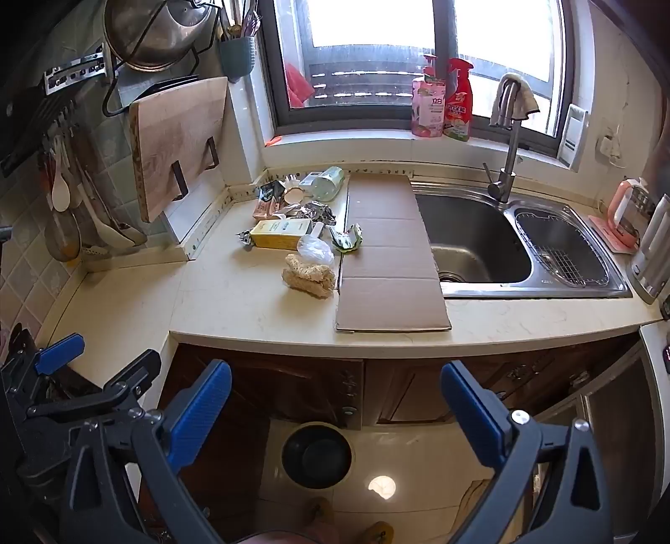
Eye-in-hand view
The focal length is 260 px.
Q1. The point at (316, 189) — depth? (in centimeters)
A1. 58.6 centimeters

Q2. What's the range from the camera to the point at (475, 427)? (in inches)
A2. 3.1 inches

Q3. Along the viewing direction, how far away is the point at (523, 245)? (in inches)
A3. 19.0 inches

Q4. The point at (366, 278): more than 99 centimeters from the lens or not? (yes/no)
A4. No

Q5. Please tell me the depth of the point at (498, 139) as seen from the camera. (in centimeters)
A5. 64.3 centimeters

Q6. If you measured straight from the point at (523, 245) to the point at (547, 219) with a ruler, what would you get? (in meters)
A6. 0.230 meters

